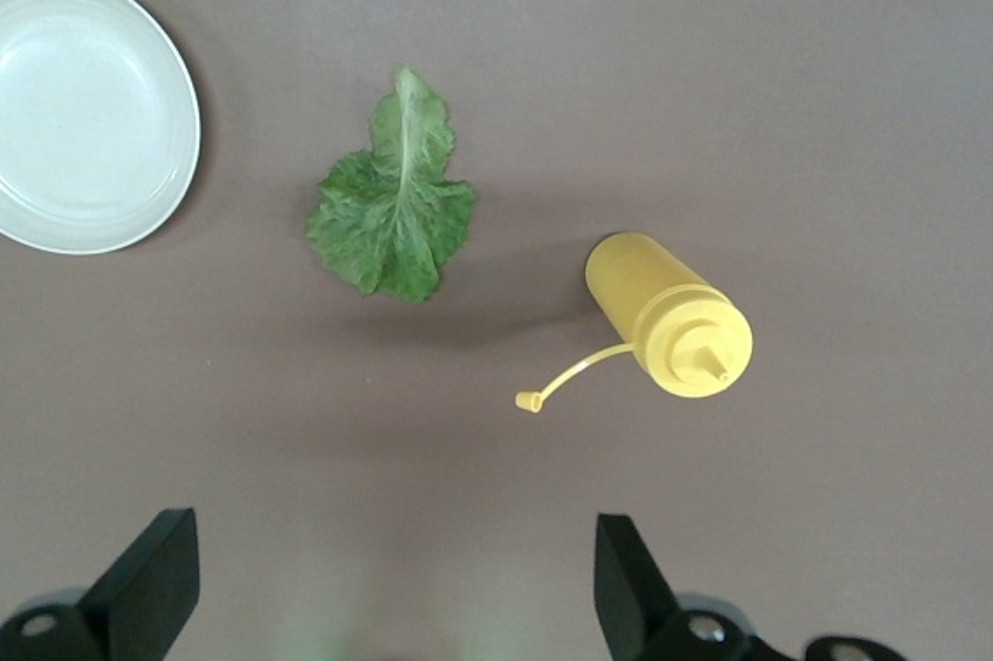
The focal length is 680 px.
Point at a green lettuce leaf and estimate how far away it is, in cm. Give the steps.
Location: (387, 224)
Opposite edges: (347, 281), (451, 130)
Apparent size = √((451 − 347)² + (281 − 130)²) = 183 px
Real size ≈ 14.0 cm
Distance = focal length × real size ÷ apparent size = 680 × 14.0 ÷ 183 = 52.0 cm
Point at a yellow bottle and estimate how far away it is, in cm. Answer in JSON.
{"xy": [686, 334], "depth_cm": 37.2}
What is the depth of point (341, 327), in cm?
55.2
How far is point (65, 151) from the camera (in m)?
0.50
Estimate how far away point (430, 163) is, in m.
0.50
